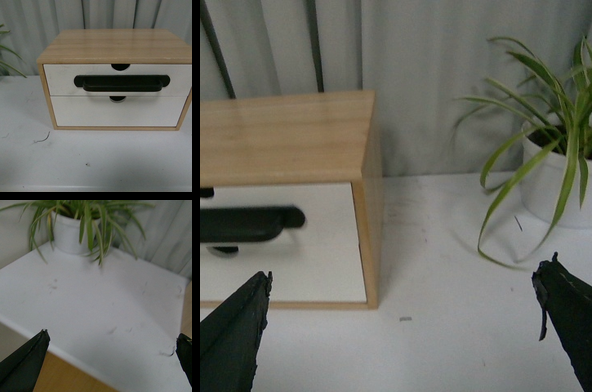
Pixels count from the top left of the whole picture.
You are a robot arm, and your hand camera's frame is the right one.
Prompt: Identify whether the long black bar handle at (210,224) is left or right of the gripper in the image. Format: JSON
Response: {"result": "left"}

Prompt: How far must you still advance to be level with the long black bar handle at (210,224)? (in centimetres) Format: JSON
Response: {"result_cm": 19.7}

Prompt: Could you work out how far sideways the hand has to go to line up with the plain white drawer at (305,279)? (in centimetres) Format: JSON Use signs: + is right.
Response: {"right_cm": -7.9}

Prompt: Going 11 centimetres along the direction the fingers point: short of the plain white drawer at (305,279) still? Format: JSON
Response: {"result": true}

